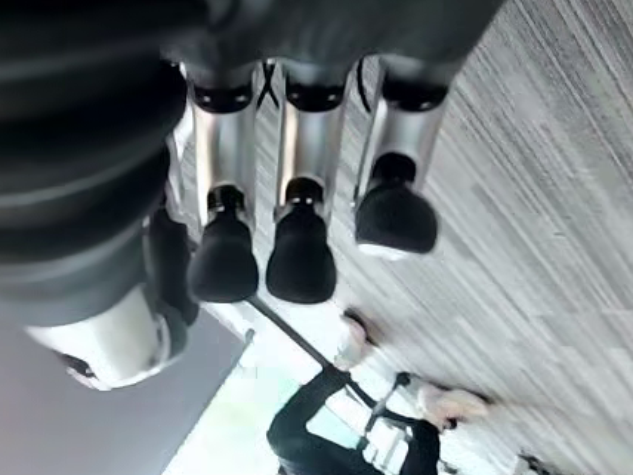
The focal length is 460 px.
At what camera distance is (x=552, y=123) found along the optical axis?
77.0 centimetres

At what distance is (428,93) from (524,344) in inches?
49.14

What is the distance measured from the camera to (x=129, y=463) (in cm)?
152.6

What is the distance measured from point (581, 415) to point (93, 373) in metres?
1.497

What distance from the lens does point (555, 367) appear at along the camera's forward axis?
4.119 ft

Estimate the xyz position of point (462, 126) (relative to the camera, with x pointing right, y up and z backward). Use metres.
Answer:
(0.232, 0.178, -0.848)

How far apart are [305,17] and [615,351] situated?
1.221 m

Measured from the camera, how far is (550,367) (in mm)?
1263

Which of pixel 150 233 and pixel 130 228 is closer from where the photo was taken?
pixel 130 228

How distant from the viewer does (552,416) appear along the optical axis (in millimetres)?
1465

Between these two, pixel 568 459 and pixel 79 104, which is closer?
pixel 79 104

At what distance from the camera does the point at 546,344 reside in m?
1.201

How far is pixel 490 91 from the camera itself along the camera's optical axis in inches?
30.44

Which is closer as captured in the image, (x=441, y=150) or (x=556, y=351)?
(x=441, y=150)

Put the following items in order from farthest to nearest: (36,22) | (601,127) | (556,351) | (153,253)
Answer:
(556,351) → (601,127) → (153,253) → (36,22)

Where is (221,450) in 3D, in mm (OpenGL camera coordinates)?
(-385, -875, -1818)

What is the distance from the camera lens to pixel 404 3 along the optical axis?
0.309 feet

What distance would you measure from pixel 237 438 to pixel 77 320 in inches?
76.83

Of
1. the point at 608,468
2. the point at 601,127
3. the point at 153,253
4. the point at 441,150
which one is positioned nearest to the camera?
the point at 153,253

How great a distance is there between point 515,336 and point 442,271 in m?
0.256

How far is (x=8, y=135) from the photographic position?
0.064m

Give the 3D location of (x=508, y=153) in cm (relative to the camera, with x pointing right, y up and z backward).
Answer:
(30.3, 13.3, -84.8)

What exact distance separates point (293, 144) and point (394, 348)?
1578 millimetres
